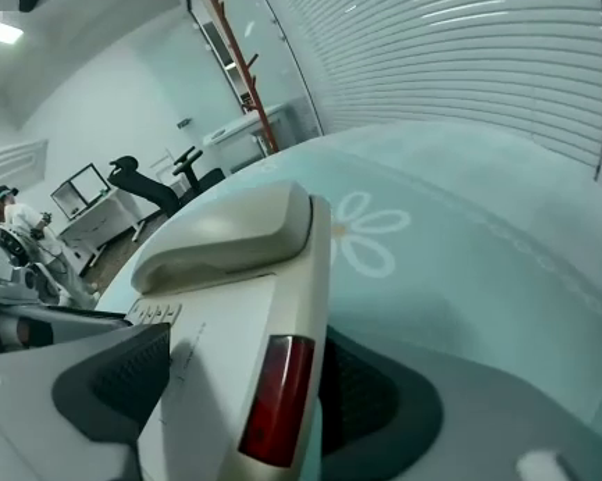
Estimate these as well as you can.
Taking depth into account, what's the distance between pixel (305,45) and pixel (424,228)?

94.4 cm or so.

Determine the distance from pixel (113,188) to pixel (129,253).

About 96.8 cm apart.

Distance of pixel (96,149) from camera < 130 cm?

no

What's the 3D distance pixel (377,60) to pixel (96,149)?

My estimate is 327.1 cm.

